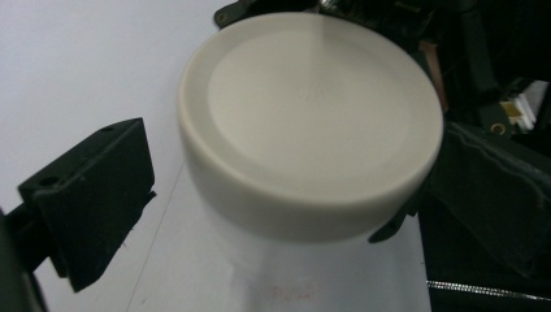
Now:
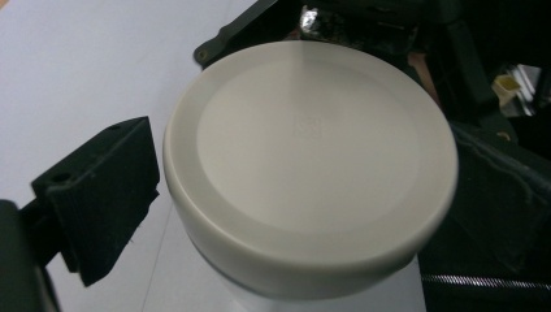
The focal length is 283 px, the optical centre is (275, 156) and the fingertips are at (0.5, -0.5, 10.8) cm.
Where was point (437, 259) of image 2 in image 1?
[444, 266]
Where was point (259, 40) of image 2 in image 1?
[279, 9]
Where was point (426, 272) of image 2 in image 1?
[433, 279]
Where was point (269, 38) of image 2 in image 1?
[288, 8]
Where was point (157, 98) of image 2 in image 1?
[166, 84]
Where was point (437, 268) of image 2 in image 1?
[444, 276]
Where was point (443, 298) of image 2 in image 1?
[448, 305]
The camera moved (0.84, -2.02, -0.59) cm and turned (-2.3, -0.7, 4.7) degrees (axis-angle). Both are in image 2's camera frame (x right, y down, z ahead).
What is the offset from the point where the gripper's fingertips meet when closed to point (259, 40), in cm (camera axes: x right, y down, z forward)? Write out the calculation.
Match in image 1: (279, 9)
Lens distortion: small
Without the rotation = (279, 9) rotated by (2.3, 0.7, -4.7) degrees = (270, -6)
Shift in y = -6 - 40 = -46 px
Pixels from centre = -6 - 156 = -162 px
Depth = (focal length * move down - pixels from centre * move ahead) / shift = (283 * (-2.02) - (-162) * (-0.59)) / (-46) = (-571.66 - 95.58) / (-46) = -667.24 / (-46) = 14.5 cm
Right of the camera = (x - centre x) * depth / focal length = (259 - 275) * 14.5 / 283 = -0.8 cm
Down from the camera = (y - centre y) * depth / focal length = (40 - 156) * 14.5 / 283 = -5.9 cm
From the fingertips = (right, down, depth) - fingertips = (-0.8, -5.9, 14.5) - (0.5, -0.5, 10.8) = (-1.3, -5.4, 3.7) cm
Between the fingers? no
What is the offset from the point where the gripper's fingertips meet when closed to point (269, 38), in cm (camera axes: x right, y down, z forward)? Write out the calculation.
Match in image 1: (288, 8)
Lens distortion: small
Without the rotation = (288, 8) rotated by (2.3, 0.7, -4.7) degrees = (279, -8)
Shift in y = -8 - 38 = -46 px
Pixels from centre = -8 - 156 = -164 px
Depth = (focal length * move down - pixels from centre * move ahead) / shift = (283 * (-2.02) - (-164) * (-0.59)) / (-46) = (-571.66 - 96.76) / (-46) = -668.42 / (-46) = 14.5 cm
Right of the camera = (x - centre x) * depth / focal length = (269 - 275) * 14.5 / 283 = -0.3 cm
Down from the camera = (y - centre y) * depth / focal length = (38 - 156) * 14.5 / 283 = -6.0 cm
From the fingertips = (right, down, depth) - fingertips = (-0.3, -6.0, 14.5) - (0.5, -0.5, 10.8) = (-0.8, -5.5, 3.7) cm
Between the fingers? no
